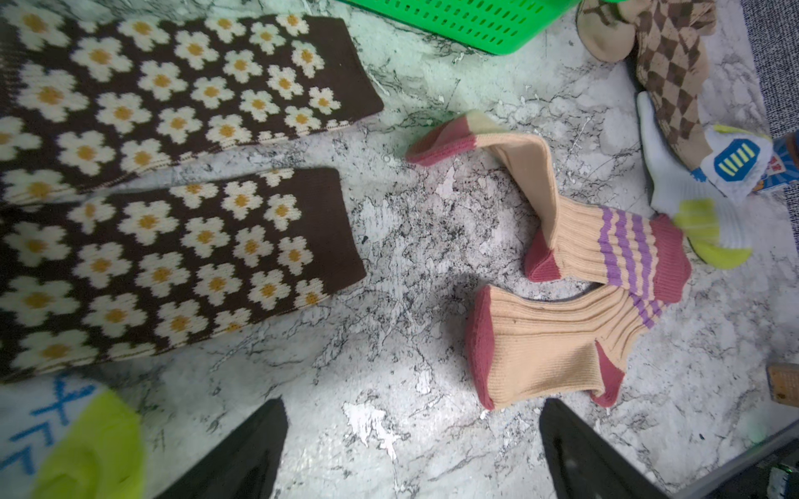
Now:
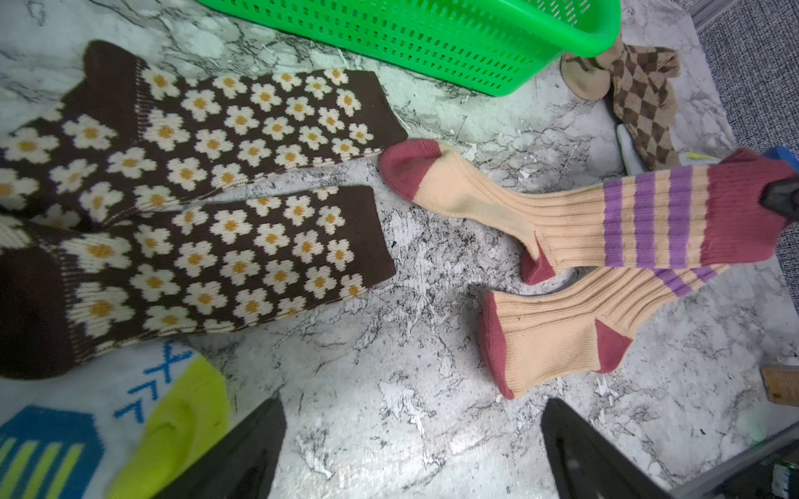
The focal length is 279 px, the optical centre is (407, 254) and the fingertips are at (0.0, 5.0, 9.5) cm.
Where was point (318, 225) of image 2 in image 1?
[265, 219]
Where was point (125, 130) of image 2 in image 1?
out of view
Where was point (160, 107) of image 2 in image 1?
[38, 60]
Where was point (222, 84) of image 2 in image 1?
[132, 30]
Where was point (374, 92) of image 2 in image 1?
[342, 46]
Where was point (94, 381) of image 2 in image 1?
out of view
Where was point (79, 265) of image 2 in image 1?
out of view
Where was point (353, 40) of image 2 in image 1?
out of view
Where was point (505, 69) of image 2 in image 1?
[509, 19]
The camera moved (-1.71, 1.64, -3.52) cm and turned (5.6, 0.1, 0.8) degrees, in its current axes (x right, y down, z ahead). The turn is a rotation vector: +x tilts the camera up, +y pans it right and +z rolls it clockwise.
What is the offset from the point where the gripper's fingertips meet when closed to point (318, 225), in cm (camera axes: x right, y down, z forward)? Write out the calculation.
Same point in image 1: (265, 219)
Lens distortion: small
Without the rotation = (265, 219) rotated by (-5.6, -0.1, -0.8) degrees = (265, 248)
Disparity in x = 265 - 318 = -53 px
Pixels from centre = 265 - 407 = -142 px
Depth = (focal length · move right - pixels from centre · move ahead) / disparity = (279 · (-1.71) - (-142) · (-3.52)) / (-53) = (-477.09 - 499.84) / (-53) = -976.93 / (-53) = 18.4 cm
Right of the camera = (x - centre x) · depth / focal length = (318 - 407) · 18.4 / 279 = -5.9 cm
Down from the camera = (y - centre y) · depth / focal length = (225 - 254) · 18.4 / 279 = -1.9 cm
From the fingertips = (right, down, depth) - fingertips = (-5.9, -1.9, 18.4) - (0.0, 5.0, 9.5) = (-5.9, -6.9, 8.9) cm
Would the fingertips close on that exact spot? no
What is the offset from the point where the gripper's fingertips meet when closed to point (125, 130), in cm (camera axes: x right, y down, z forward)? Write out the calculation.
Same point in image 1: out of view, so can't triangulate
Estimated depth ≈ 16.1 cm
Right of the camera ≈ -16.3 cm
Down from the camera ≈ -6.7 cm
From the fingertips = (right, down, depth) - fingertips = (-16.3, -6.7, 16.1) - (0.0, 5.0, 9.5) = (-16.3, -11.7, 6.6) cm
Would the fingertips close on that exact spot? no
